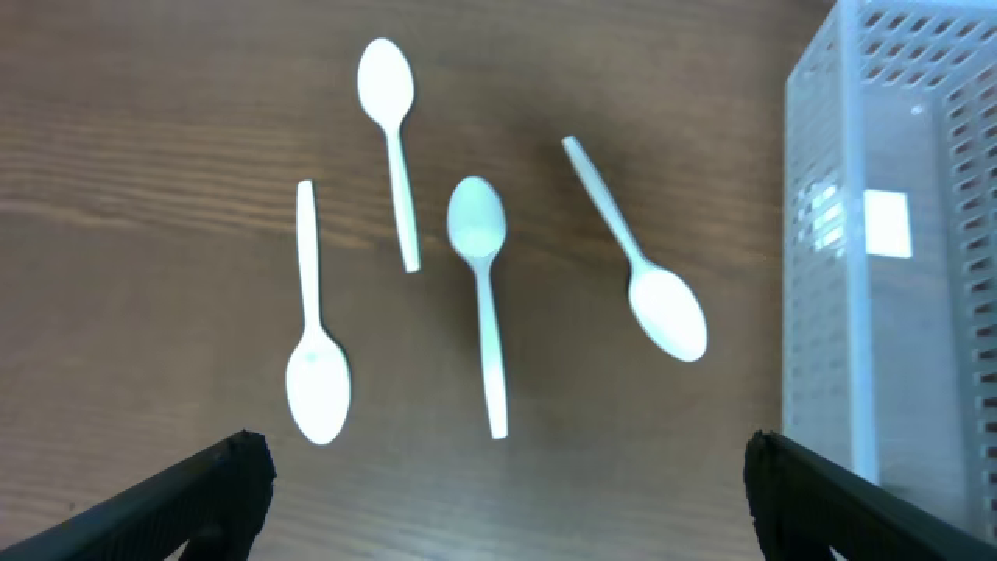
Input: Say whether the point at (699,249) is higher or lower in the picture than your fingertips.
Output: The point at (699,249) is higher in the picture.
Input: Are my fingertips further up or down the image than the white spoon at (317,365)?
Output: In the image, the fingertips appear further down.
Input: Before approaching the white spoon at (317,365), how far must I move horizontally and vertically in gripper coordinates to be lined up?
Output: You'd move 11.2 centimetres left and 10.9 centimetres down.
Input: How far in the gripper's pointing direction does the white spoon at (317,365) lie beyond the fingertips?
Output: Approx. 18.2 centimetres.
